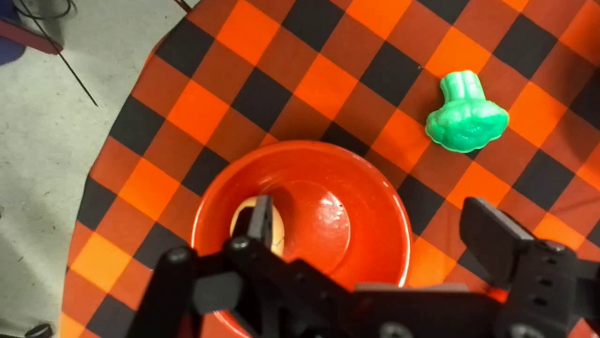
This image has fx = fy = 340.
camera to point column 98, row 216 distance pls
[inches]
11.9 inches
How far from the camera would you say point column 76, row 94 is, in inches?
37.4 inches
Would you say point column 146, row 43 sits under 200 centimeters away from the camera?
yes
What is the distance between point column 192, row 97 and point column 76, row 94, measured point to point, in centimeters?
85.4 centimeters
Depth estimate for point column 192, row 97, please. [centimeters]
29.3 centimeters
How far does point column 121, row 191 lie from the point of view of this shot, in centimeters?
30.1 centimeters
